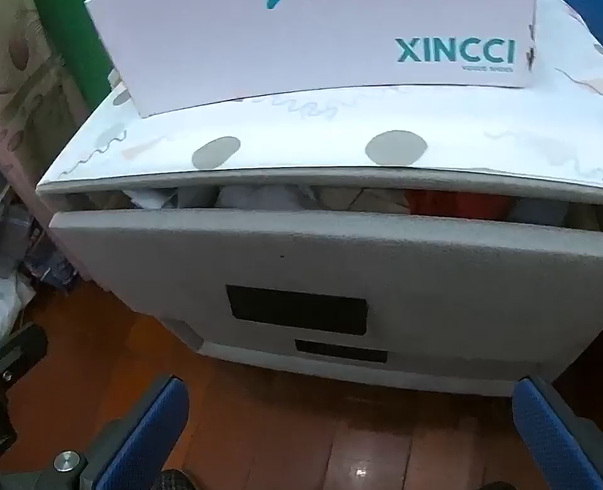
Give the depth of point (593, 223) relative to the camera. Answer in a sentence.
From the lens, point (593, 223) is about 20.6 centimeters away.

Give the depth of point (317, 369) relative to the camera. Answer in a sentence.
From the lens, point (317, 369) is about 46.9 centimeters away.

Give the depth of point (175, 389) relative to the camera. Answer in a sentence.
From the lens, point (175, 389) is about 10.1 centimeters away.

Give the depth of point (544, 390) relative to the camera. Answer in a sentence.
From the lens, point (544, 390) is about 8.6 centimeters away.

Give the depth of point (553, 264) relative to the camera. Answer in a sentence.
From the lens, point (553, 264) is about 16.9 centimeters away.

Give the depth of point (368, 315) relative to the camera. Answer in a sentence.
From the lens, point (368, 315) is about 25.9 centimeters away.

